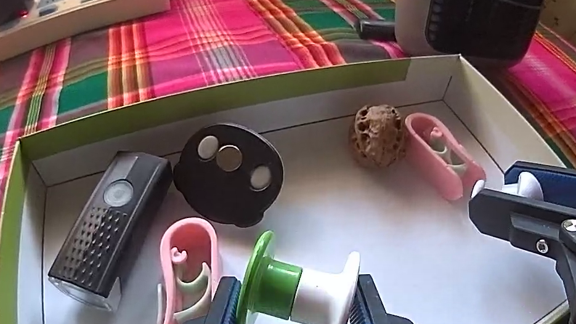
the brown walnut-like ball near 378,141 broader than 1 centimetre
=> Yes
